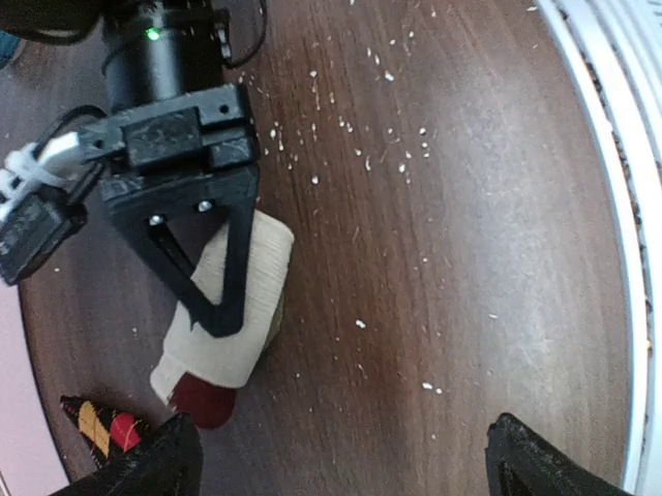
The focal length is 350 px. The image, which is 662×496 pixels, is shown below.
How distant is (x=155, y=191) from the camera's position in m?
0.122

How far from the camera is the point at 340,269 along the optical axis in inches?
7.37

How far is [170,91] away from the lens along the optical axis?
11.6 cm

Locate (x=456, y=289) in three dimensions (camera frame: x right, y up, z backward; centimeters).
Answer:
(6.1, -1.6, -17.5)

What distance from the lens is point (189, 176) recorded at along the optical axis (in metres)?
0.126

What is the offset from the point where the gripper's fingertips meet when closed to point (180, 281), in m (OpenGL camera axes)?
(-0.071, 0.043, -0.050)

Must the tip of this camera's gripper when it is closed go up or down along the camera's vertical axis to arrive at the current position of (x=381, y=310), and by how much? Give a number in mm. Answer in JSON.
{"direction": "up", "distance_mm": 25}

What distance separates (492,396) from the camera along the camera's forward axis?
0.556ft

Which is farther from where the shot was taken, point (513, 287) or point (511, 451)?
point (513, 287)

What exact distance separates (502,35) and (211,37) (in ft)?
0.547

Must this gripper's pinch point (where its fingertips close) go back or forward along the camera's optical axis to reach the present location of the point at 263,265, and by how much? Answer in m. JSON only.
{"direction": "forward", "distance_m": 0.069}

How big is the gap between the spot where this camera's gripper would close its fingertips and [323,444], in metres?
0.112

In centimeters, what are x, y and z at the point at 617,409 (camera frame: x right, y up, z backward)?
(16.8, -9.2, -15.2)

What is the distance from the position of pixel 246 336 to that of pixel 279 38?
0.187m

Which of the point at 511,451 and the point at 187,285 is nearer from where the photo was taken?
the point at 511,451

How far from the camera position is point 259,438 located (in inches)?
7.74

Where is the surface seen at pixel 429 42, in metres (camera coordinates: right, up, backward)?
(0.054, 0.130, -0.178)

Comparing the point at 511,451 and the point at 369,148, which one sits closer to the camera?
the point at 511,451

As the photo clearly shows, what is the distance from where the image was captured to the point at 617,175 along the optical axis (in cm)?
15.4

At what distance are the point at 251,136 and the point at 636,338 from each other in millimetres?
229

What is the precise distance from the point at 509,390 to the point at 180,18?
0.243 metres

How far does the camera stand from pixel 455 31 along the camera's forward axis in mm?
174

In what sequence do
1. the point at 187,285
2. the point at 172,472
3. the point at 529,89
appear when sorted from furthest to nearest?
the point at 529,89, the point at 187,285, the point at 172,472

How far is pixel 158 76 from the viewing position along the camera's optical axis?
0.113 meters

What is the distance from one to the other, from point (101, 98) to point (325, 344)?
0.900 feet

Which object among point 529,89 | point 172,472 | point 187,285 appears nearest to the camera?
point 172,472

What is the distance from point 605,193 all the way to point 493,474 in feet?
0.536
